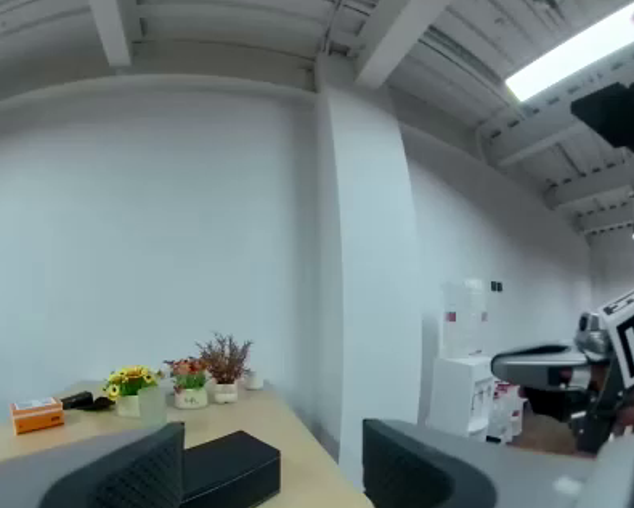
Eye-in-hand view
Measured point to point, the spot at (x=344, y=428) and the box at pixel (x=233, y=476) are 93.9 centimeters apart.
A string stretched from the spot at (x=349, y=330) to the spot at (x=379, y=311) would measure 20.3 centimeters.
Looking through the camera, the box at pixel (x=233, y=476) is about 26.2 centimeters away.
